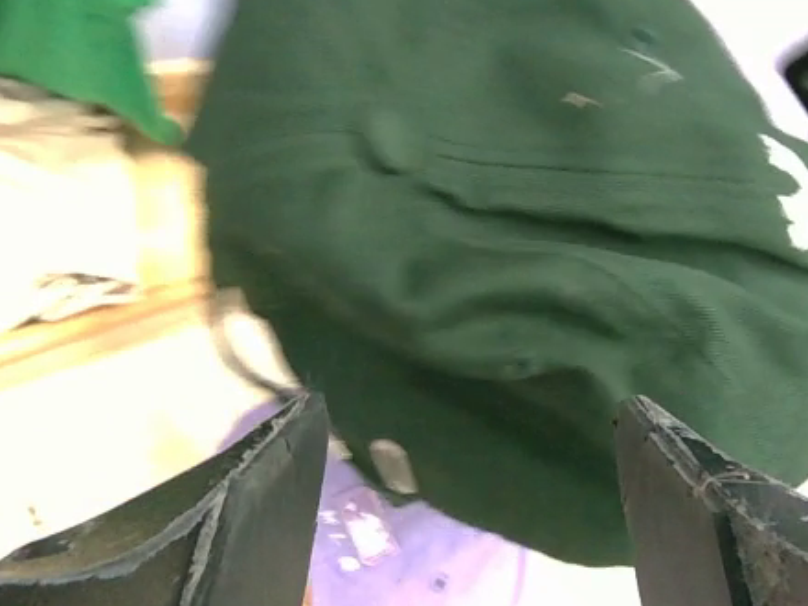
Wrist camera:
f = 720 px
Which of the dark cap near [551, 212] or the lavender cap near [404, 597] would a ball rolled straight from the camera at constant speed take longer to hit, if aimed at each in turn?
The lavender cap.
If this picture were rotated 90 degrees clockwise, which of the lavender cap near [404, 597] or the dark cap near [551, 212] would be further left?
The lavender cap.
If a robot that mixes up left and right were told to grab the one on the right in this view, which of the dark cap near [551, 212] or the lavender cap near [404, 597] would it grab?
The lavender cap.
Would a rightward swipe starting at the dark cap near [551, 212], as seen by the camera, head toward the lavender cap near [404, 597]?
No.
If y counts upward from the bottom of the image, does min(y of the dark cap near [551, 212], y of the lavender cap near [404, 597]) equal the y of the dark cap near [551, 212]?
No.
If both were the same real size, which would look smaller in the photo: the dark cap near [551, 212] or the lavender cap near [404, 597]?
The lavender cap.
